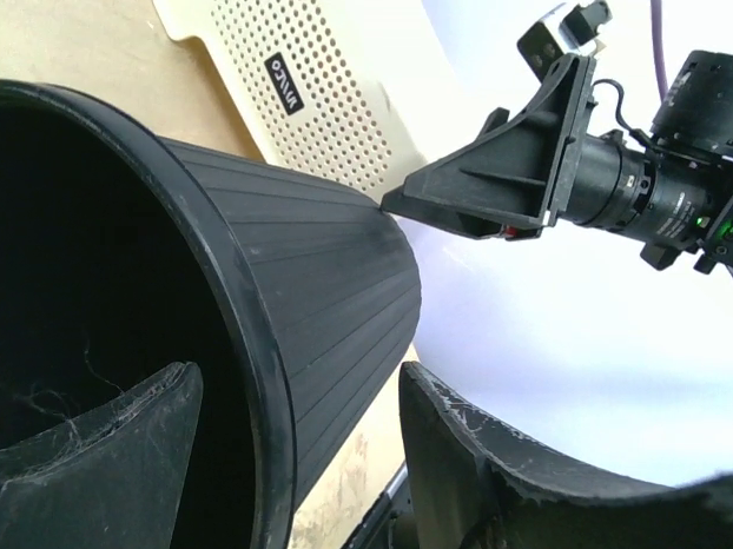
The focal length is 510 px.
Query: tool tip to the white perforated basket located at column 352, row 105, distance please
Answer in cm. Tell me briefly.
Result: The white perforated basket is 41.2 centimetres away.
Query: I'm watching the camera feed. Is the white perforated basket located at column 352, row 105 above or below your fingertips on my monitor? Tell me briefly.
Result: The white perforated basket located at column 352, row 105 appears above the fingertips in the image.
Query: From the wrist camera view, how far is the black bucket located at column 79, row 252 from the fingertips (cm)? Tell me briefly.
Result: I'd put it at 17.4 centimetres.
